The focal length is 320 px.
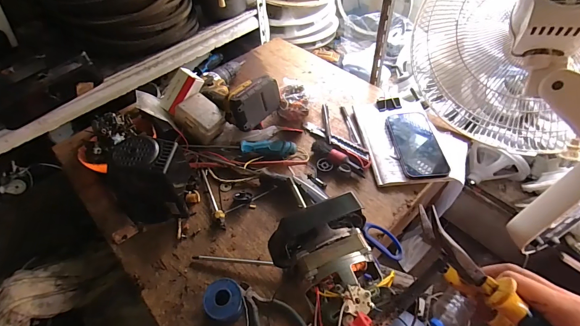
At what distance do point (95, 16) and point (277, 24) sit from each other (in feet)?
1.680

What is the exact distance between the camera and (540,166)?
2.248 feet

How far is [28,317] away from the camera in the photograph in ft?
1.706

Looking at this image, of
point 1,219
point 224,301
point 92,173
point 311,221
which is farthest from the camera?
point 1,219

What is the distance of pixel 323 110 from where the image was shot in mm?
713

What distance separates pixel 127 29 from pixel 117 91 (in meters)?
0.139

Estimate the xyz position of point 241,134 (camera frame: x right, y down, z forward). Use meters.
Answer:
(-0.102, -0.060, 0.659)

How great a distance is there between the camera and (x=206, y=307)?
1.455 feet

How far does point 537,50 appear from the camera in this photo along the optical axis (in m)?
0.521

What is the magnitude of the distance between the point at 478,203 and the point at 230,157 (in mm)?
571

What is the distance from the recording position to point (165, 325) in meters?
0.456

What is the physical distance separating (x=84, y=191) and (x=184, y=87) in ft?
0.888

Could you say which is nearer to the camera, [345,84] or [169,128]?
[169,128]

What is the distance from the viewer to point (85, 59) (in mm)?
627

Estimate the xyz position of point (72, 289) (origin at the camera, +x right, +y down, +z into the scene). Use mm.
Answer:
(-409, 237, 587)

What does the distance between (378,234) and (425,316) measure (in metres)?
0.335

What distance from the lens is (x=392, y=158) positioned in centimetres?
61.4

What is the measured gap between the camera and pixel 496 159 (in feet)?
2.315

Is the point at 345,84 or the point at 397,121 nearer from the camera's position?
the point at 397,121

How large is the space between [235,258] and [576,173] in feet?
1.656

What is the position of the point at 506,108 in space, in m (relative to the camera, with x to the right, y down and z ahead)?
(0.457, -0.117, 0.685)

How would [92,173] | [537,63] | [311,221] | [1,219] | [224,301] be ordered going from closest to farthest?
[311,221] < [224,301] < [537,63] < [92,173] < [1,219]

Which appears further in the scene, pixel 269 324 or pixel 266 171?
pixel 266 171
